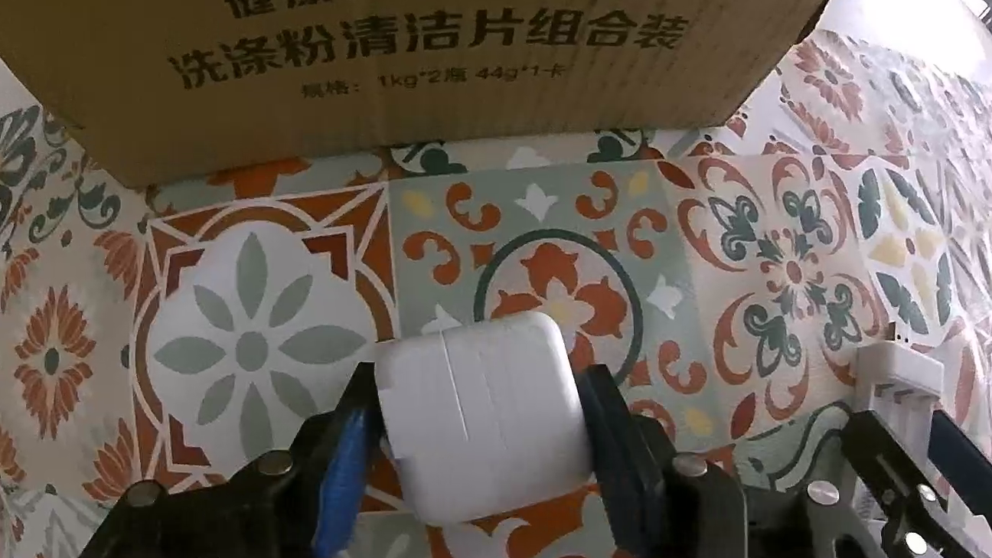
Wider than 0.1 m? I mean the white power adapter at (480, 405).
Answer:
nope
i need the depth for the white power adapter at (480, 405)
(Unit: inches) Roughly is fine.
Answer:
4 in
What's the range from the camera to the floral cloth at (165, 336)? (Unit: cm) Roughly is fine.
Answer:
12 cm
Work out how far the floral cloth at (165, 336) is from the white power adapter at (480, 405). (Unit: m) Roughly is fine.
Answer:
0.10 m
